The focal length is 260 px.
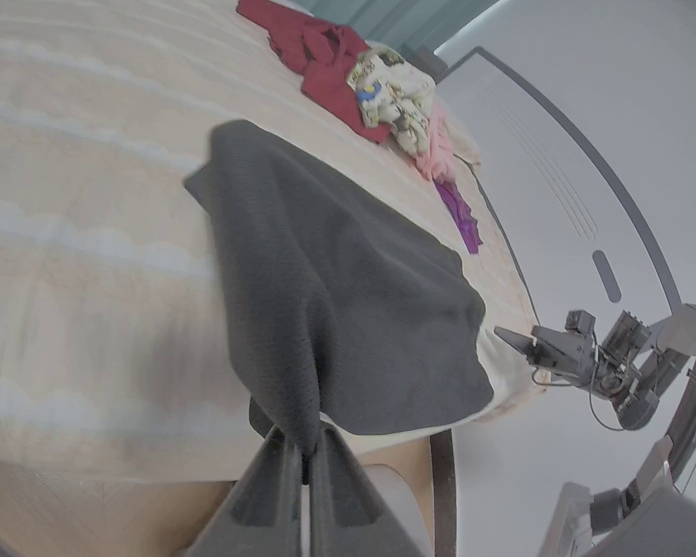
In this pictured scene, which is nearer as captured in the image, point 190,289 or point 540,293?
point 190,289

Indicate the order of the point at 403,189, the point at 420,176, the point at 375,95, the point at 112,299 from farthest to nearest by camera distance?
the point at 420,176 → the point at 403,189 → the point at 375,95 → the point at 112,299

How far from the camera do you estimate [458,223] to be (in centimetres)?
49.8

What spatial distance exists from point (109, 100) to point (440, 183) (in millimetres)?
568

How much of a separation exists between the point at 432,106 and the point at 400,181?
0.210m

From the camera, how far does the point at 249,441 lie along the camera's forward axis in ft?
0.360

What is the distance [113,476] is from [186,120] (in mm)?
229

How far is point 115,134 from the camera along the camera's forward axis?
0.107 metres

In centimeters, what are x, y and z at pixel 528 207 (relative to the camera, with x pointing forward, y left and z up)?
(79.1, -61.7, 24.1)

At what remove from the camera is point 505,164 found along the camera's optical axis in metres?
0.873

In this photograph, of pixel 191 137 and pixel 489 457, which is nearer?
pixel 191 137

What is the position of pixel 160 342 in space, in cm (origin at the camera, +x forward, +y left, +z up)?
(9.1, 8.0, -2.8)

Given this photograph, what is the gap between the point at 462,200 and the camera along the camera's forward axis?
0.559m

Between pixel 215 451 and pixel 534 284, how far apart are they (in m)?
0.907

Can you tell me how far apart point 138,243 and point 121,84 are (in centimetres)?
14.7

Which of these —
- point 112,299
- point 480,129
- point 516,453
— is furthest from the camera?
point 480,129

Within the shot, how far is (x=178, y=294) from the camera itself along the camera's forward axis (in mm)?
105

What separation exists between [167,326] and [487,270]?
1.915ft

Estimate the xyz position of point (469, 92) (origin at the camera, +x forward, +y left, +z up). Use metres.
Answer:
(1.036, -0.597, 0.867)

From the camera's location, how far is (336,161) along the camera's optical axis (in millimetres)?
268

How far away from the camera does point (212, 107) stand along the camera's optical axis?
6.88 inches

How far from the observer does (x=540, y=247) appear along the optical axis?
2.422 ft

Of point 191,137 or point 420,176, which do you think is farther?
point 420,176
